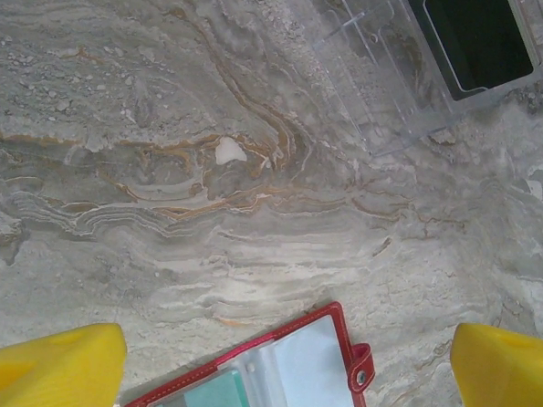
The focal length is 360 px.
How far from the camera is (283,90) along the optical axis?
25.7cm

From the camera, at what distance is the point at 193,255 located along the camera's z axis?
0.226 meters

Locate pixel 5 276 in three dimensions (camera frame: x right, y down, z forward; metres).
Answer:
(-0.136, 0.037, 0.184)

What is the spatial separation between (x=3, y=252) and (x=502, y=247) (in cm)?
42.0

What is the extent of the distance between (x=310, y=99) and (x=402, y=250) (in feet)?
0.487

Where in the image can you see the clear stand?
[388,99]

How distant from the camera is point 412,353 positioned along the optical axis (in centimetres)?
30.5

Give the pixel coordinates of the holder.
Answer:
(338, 331)

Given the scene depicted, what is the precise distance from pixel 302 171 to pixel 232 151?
0.180 ft

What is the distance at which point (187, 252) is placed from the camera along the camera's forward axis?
224 millimetres

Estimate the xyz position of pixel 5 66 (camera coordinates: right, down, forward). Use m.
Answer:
(-0.136, -0.070, 0.187)

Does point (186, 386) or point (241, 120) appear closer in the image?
point (186, 386)

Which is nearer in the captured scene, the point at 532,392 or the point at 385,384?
the point at 532,392

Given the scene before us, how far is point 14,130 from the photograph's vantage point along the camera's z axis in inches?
7.40

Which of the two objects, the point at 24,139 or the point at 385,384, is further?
the point at 385,384

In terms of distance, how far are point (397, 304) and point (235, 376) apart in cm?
15.0

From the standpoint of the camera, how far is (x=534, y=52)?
22.3cm

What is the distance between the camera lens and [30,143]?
0.191 meters

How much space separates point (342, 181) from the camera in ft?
0.910
